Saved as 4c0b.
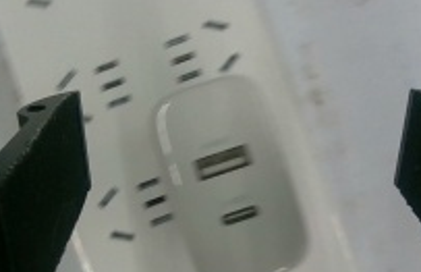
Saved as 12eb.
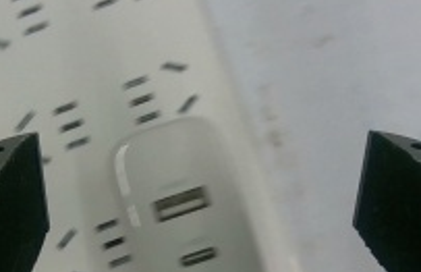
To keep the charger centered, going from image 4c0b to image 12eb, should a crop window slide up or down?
down
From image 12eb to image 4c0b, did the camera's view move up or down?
down
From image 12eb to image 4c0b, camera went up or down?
down
